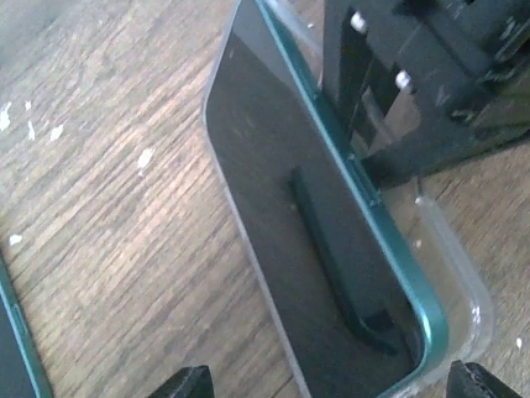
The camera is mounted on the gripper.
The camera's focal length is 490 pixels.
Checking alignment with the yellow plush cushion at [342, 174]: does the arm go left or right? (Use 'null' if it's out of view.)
null
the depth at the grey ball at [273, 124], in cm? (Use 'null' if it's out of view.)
null
